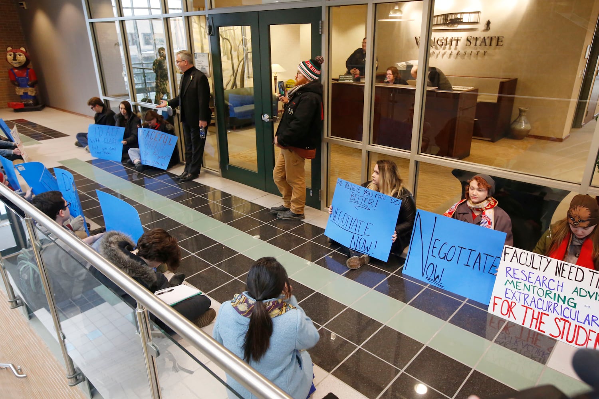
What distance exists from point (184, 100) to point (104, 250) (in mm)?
4047

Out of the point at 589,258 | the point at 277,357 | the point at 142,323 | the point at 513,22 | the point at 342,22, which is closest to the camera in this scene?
the point at 142,323

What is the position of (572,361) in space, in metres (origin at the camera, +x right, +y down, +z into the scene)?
(0.92, 0.55, 1.47)

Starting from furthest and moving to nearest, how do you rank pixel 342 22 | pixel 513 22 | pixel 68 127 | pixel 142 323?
pixel 68 127, pixel 342 22, pixel 513 22, pixel 142 323

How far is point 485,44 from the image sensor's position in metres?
4.08

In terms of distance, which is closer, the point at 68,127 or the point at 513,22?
the point at 513,22

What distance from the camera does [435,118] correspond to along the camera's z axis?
13.9 feet

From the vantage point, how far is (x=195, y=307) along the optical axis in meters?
3.21

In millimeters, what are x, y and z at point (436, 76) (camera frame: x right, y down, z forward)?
(1299, -1166, 4129)

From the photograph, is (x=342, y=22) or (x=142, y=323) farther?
(x=342, y=22)

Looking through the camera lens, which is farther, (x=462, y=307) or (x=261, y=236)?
(x=261, y=236)

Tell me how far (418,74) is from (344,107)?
1015mm

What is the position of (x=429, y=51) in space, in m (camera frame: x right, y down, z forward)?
(1.22, -1.39, 4.07)

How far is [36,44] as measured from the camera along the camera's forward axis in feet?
42.9

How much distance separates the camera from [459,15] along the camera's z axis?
12.8 feet

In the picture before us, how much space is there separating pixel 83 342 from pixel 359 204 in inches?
108

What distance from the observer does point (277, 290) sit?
2096 millimetres

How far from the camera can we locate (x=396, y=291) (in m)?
3.76

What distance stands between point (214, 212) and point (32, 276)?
2742 millimetres

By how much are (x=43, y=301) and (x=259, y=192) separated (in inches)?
143

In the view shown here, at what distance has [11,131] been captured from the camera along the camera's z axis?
696 cm

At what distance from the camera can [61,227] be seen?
79.0 inches

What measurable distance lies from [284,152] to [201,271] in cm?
175
